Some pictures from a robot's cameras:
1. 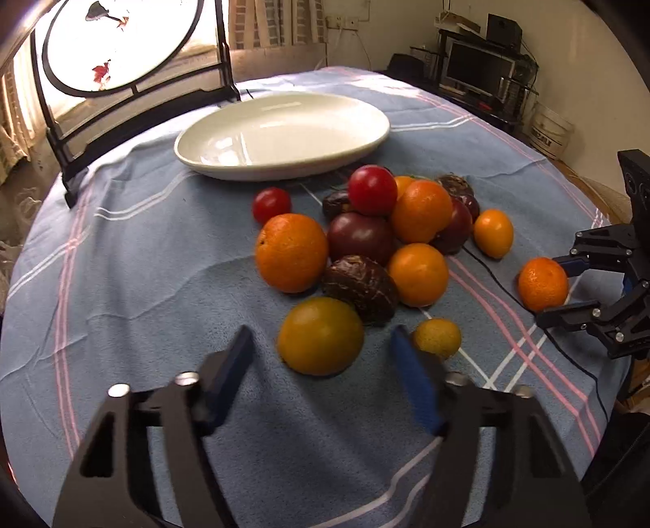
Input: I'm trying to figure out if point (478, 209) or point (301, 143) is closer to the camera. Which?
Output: Point (478, 209)
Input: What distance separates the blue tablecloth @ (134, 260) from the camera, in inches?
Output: ~6.5 in
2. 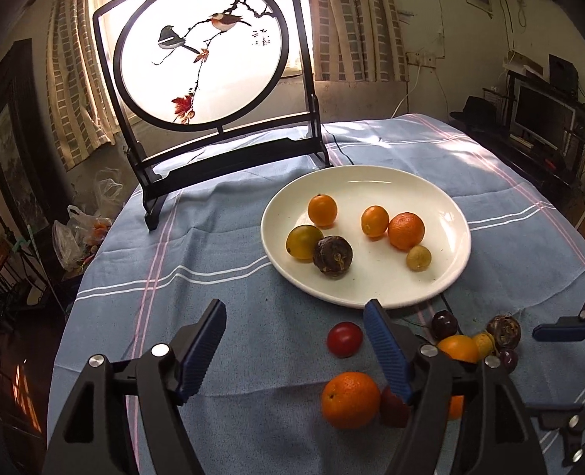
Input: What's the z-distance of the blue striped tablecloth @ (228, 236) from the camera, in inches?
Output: ~13.0 in
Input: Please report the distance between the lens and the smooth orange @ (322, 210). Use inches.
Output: ~11.3 in
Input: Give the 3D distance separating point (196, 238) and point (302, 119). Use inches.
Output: ~10.8 in
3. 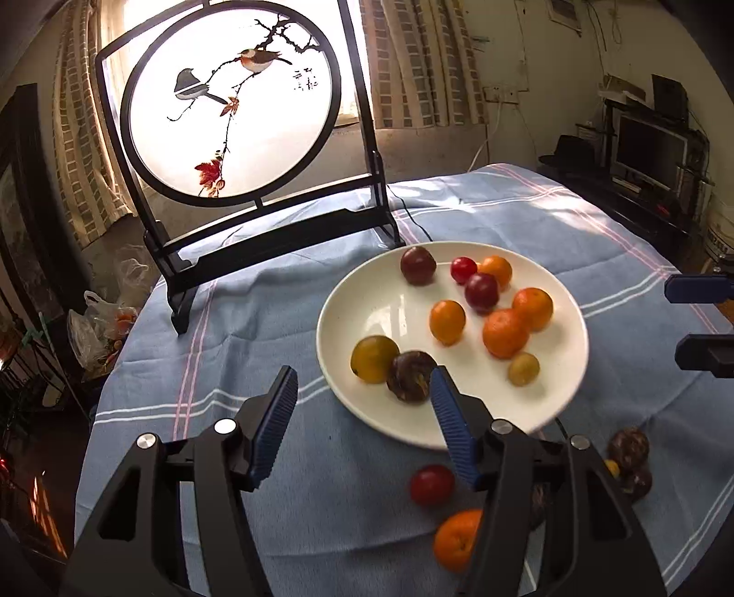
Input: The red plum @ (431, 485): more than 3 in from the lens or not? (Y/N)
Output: Y
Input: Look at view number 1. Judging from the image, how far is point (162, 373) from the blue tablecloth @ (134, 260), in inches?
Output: ~4.1 in
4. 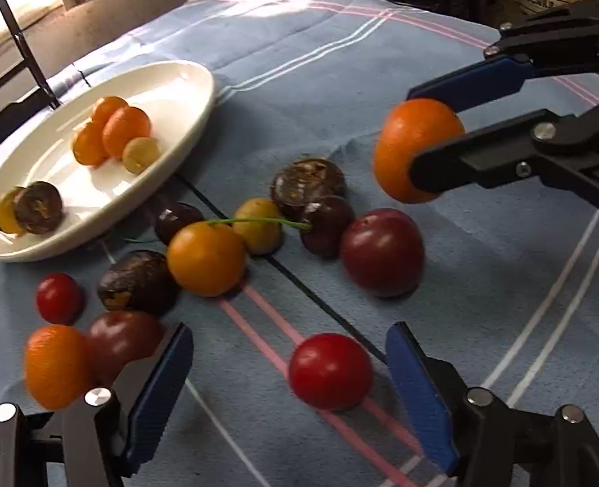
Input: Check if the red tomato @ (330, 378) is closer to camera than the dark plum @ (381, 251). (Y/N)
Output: Y
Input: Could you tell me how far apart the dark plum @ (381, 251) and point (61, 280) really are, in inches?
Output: ~7.0 in
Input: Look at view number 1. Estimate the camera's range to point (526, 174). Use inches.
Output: ~10.3 in
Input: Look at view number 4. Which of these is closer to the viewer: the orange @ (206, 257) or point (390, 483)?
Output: Point (390, 483)
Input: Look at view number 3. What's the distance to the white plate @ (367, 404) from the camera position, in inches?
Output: ~8.0 in
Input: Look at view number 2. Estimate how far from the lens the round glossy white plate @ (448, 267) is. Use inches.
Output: ~8.4 in
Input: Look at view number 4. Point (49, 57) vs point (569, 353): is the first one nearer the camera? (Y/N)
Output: N
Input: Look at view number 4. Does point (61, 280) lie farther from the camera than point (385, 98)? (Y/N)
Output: N
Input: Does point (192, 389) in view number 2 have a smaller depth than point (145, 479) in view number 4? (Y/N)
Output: Y
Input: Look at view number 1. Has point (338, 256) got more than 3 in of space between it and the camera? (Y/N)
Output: Y
